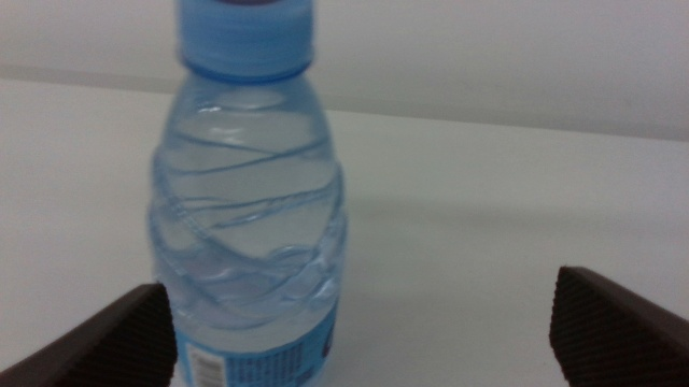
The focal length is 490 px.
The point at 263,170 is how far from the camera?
0.319 metres

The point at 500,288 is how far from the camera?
0.256 metres

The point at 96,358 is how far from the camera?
0.088 metres

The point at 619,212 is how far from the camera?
0.313 metres

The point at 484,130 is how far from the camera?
0.371 metres

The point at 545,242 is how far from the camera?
0.286 metres

